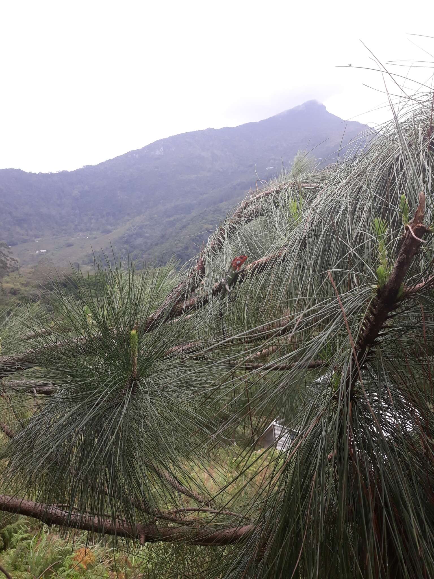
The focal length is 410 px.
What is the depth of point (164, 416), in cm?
75.2
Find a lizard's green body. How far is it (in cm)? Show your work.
Location: (231, 275)
Endpoints: (220, 298), (241, 255)
Span in the image = √((241 − 220)² + (298 − 255)²) = 48 px
Real span ≈ 11.0 cm
Distance = focal length × real span / span in the image = 410 × 11.0 / 48 = 94.0 cm
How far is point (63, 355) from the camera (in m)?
0.77
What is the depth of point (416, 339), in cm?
48.4
